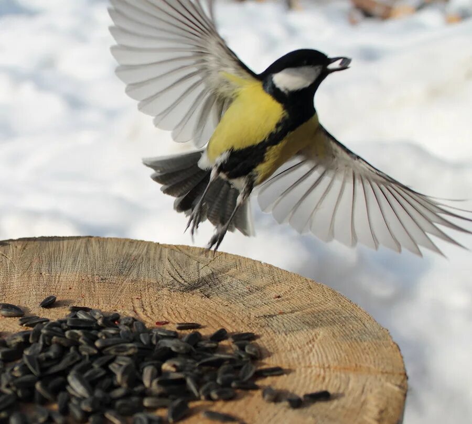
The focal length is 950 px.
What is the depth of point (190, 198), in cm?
39.7
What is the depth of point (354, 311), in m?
0.366
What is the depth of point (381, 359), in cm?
33.0
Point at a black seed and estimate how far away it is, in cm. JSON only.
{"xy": [219, 416], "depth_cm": 30.2}
